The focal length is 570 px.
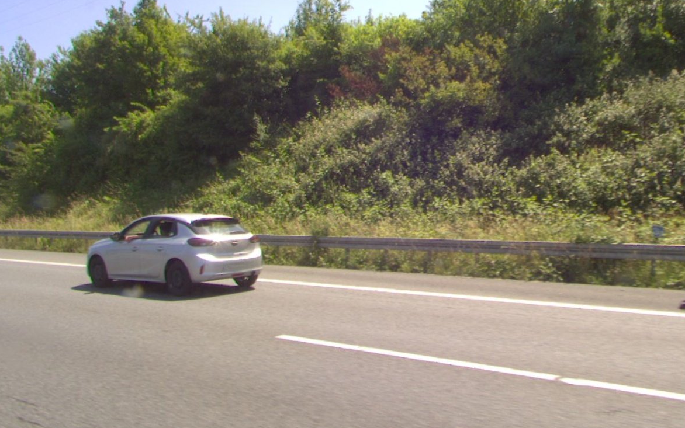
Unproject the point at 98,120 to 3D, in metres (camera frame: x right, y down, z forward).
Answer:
(-14.49, -5.44, 36.86)

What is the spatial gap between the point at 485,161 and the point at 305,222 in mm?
6396

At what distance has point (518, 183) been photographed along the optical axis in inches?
682

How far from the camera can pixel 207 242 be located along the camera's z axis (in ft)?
34.0

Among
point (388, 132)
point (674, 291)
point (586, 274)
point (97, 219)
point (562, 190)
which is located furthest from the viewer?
point (97, 219)

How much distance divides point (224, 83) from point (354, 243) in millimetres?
16574

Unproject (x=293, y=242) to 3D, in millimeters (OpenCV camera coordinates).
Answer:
(-1397, 806, 17194)

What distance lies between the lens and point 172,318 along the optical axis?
8474mm

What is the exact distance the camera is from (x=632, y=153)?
16356 millimetres

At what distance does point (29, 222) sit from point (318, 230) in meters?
18.6

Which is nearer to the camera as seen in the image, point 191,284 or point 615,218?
point 191,284

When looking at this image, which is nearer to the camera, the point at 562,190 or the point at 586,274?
the point at 586,274

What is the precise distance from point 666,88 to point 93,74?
3199cm

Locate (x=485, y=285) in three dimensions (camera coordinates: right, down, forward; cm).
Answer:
(288, 139, 1125)

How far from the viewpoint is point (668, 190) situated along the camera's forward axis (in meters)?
13.8

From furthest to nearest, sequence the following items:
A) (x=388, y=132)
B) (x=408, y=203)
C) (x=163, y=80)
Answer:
(x=163, y=80), (x=388, y=132), (x=408, y=203)

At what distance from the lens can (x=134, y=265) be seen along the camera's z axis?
11.6 metres

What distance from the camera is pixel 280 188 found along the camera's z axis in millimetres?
22685

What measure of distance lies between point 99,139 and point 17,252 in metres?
14.9

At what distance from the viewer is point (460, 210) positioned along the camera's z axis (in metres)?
16.3

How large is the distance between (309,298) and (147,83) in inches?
1158

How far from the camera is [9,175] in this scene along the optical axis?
41.3 metres

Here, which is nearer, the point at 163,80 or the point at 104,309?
the point at 104,309
